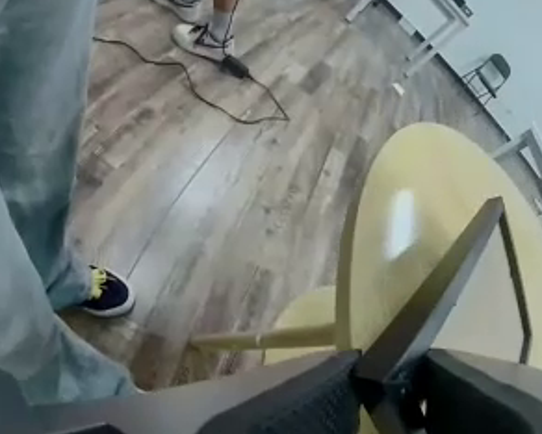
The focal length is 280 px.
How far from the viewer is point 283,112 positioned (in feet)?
4.164

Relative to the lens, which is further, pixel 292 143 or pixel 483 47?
pixel 483 47

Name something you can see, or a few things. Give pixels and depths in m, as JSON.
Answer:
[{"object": "yellow counter", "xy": [401, 206], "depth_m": 0.202}]

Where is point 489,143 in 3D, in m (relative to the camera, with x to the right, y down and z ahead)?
(2.741, -1.008, 2.811)

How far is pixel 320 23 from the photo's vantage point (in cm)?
188.9

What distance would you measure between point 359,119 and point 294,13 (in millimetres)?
950

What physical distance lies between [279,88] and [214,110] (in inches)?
16.12

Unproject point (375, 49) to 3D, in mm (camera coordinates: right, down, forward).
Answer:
(837, -1556, 2218)

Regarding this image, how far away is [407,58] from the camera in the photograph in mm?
2565

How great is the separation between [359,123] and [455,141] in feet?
4.357

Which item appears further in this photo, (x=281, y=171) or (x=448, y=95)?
(x=448, y=95)

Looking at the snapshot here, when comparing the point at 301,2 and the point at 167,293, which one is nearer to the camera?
the point at 167,293

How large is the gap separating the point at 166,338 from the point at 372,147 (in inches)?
52.39

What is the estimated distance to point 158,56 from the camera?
1066 mm

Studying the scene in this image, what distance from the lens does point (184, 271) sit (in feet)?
2.681

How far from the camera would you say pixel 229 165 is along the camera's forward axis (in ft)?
3.361

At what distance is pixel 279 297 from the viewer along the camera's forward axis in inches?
35.63

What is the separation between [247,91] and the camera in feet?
3.974
